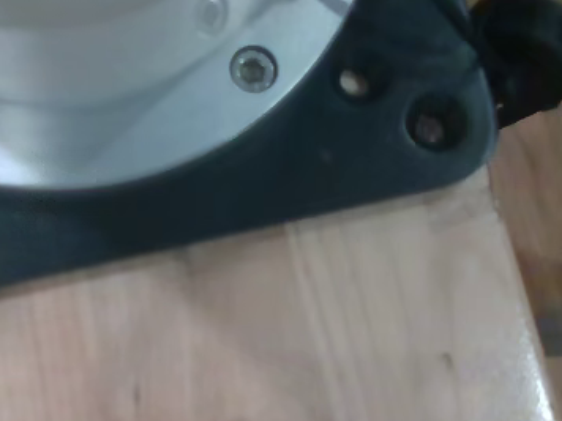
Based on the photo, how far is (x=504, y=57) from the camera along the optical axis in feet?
0.660

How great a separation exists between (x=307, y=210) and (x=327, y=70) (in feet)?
0.096

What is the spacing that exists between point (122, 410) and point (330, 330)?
0.142ft

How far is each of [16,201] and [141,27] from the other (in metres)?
0.070

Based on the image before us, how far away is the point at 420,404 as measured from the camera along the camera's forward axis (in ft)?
0.626

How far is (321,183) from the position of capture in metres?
0.190

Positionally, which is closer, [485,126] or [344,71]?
[344,71]

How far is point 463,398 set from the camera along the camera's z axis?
19.2 cm

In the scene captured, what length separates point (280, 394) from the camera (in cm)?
18.7

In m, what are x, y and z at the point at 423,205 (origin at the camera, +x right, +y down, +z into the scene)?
(0.029, -0.001, 0.197)

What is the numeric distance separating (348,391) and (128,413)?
0.043 metres

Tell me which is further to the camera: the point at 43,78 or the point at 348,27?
the point at 348,27

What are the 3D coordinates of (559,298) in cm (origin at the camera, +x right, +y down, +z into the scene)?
(29.1, 9.3, 103.6)

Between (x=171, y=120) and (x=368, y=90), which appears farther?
(x=368, y=90)

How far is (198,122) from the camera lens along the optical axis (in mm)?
161

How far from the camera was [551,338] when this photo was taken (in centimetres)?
101.8

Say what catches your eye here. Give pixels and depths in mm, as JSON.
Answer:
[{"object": "wooden table", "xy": [229, 374], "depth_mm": 186}, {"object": "arm base plate", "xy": [104, 218], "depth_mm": 165}]

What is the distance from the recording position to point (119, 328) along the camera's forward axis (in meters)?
0.184
